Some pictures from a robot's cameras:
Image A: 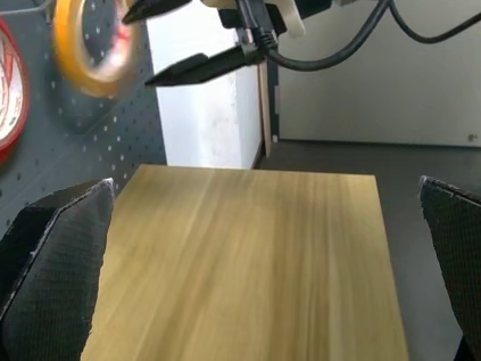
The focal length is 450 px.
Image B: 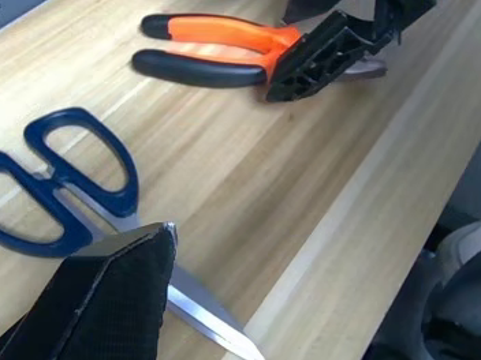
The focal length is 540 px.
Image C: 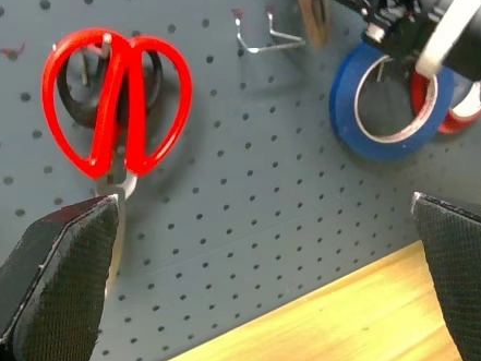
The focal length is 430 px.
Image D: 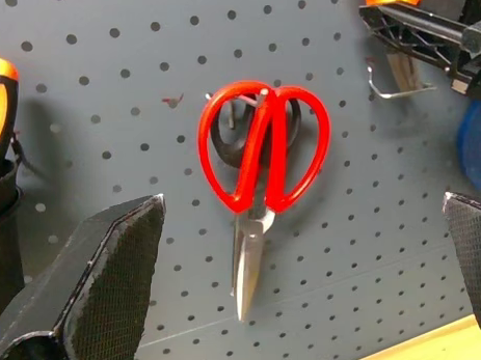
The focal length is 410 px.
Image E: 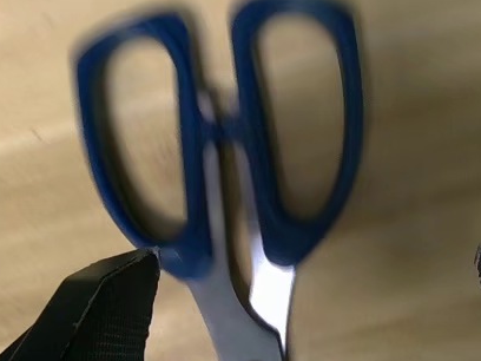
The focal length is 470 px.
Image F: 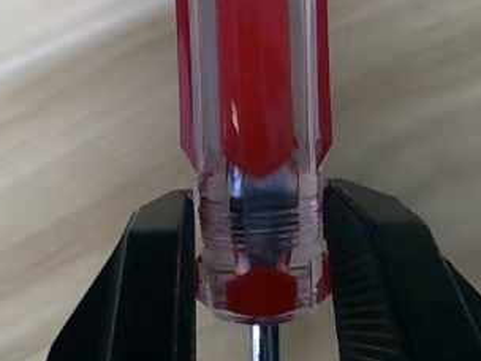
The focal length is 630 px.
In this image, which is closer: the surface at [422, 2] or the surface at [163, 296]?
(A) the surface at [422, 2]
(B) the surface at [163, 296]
B
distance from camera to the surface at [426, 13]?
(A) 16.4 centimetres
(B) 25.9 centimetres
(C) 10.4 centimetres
A
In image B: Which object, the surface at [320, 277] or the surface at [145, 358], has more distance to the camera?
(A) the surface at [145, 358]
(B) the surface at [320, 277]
B
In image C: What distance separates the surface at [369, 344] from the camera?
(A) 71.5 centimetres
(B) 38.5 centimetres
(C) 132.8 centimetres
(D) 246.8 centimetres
B
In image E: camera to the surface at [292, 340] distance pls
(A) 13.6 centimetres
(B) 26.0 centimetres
A
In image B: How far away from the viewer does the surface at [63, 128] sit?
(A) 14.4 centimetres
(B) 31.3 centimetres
B
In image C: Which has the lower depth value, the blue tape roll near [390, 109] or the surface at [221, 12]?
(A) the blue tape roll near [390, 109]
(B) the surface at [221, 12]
B
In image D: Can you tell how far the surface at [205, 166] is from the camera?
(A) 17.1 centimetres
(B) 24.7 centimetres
B
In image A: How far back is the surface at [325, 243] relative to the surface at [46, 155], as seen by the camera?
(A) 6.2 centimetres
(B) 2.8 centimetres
A
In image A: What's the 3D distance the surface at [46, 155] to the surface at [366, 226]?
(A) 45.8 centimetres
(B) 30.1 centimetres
B
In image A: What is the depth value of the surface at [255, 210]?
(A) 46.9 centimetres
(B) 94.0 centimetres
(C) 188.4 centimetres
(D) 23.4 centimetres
A
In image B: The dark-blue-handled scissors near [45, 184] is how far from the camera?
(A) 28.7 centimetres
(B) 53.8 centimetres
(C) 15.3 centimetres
A
